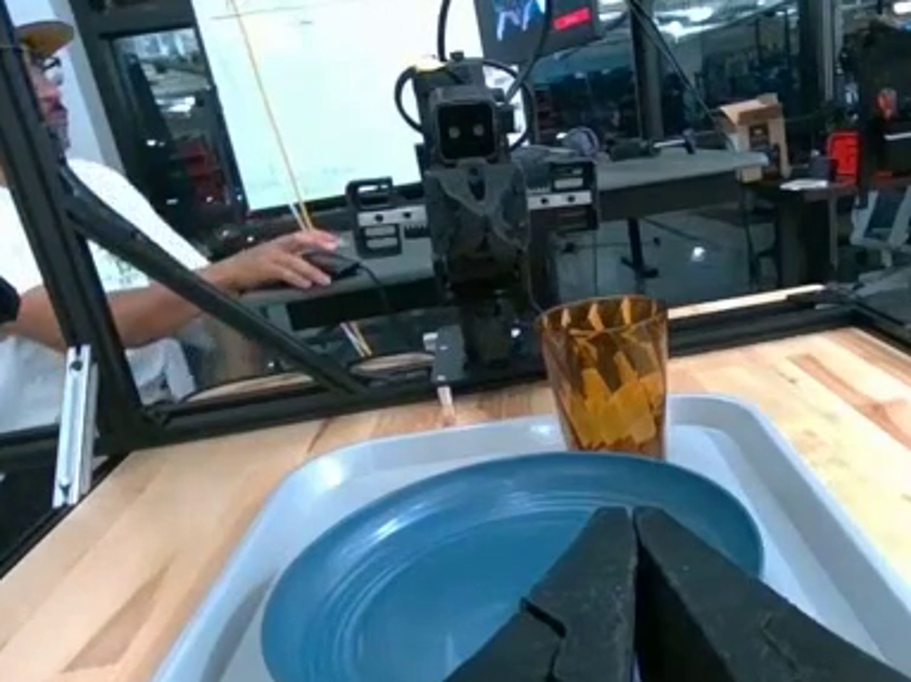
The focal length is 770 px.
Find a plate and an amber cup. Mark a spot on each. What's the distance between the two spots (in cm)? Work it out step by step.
Plate: pixel (410, 581), depth ≈ 40.9 cm
Amber cup: pixel (600, 333), depth ≈ 47.0 cm
Offset across the image ≈ 17.2 cm
Depth offset = 47.0 − 40.9 = 6.1 cm
Straight-line distance = √(offset across the image² + depth offset²) = √(17.2² + 6.1²) = 18.2 cm
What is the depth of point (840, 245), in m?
3.595
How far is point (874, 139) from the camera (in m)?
2.189
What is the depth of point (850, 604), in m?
0.373
